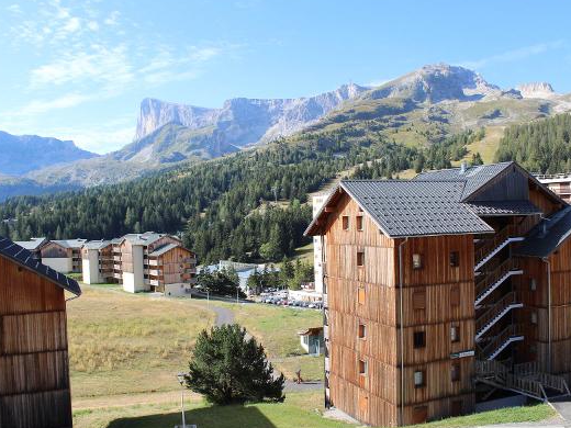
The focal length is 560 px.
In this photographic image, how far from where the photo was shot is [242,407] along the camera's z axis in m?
41.0

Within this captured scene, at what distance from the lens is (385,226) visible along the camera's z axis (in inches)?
1359

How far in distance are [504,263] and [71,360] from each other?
4737 cm

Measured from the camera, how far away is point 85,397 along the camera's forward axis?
5169 cm

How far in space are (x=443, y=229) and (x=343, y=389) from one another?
14529mm

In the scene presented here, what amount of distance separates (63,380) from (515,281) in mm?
32062

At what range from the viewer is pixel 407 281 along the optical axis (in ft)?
116

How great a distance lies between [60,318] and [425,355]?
74.8 feet

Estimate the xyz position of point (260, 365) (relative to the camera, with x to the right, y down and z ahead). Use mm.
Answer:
(-1950, 12026, 44544)

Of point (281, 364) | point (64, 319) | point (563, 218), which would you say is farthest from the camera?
point (281, 364)

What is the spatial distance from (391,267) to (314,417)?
12.6 metres

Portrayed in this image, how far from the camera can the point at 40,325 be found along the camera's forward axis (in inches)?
1328

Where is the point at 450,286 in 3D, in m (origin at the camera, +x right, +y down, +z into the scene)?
(10.75, 4.75, 36.75)

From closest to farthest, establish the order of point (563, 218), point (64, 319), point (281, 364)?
1. point (64, 319)
2. point (563, 218)
3. point (281, 364)

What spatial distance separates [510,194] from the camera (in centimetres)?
4061

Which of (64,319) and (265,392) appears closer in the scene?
(64,319)

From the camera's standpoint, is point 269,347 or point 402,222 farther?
point 269,347

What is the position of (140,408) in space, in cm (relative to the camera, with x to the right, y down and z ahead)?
(-1172, 1571, 4535)

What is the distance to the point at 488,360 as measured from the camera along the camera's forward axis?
128 feet

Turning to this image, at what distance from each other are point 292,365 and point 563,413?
35835 millimetres

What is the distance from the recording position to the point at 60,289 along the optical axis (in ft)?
112

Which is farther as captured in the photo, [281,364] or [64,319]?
[281,364]

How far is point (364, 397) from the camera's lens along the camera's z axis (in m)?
38.7
